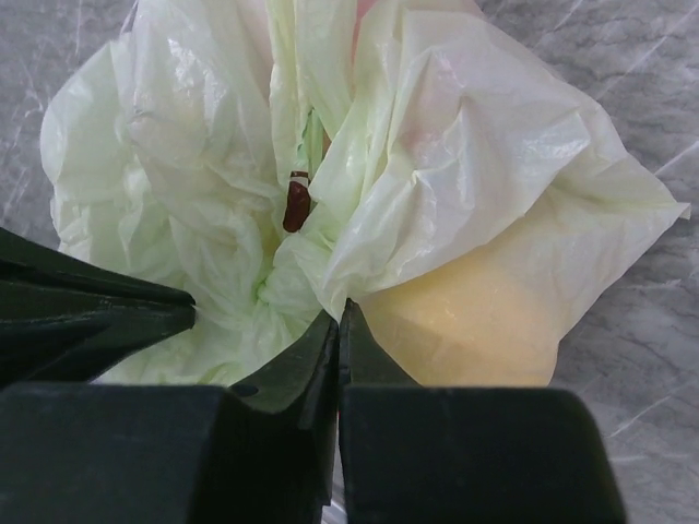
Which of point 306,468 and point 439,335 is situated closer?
point 306,468

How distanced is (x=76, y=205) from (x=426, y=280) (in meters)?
0.166

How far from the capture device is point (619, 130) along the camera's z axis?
0.176 m

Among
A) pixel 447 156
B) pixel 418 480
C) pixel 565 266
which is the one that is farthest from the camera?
pixel 565 266

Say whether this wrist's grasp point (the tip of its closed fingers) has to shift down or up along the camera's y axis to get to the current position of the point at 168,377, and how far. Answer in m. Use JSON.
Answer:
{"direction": "down", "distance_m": 0.034}

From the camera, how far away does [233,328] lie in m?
0.173

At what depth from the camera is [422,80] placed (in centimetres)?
12.6

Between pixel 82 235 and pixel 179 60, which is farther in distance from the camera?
pixel 82 235

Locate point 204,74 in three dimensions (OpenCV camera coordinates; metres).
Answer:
(-0.055, -0.066, 0.152)

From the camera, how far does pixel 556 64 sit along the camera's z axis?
0.182 m

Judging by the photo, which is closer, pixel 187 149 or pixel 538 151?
pixel 538 151

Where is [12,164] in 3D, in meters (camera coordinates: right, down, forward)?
(-0.289, -0.080, 0.354)

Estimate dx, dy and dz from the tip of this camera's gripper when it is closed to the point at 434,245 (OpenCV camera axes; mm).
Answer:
(27, -23, -23)

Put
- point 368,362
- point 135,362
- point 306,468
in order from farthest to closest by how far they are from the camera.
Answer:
1. point 135,362
2. point 368,362
3. point 306,468

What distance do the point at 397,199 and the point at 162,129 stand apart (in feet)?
0.302

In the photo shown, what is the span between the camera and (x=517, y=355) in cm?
14.9

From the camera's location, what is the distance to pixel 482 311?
0.146 metres

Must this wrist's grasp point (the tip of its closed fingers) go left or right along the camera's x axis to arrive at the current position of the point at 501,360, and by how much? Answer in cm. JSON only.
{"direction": "right", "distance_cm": 5.5}

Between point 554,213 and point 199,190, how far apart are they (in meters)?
0.129

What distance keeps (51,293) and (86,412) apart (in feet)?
0.409

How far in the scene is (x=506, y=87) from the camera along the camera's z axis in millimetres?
125

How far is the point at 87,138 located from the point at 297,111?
11.3cm

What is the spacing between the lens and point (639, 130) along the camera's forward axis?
173 mm

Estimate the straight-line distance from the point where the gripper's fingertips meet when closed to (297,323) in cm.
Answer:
2.1

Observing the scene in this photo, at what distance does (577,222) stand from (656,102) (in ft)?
0.233

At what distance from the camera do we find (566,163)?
0.410 feet

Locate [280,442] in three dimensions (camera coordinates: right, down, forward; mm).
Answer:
(-9, 20, 48)
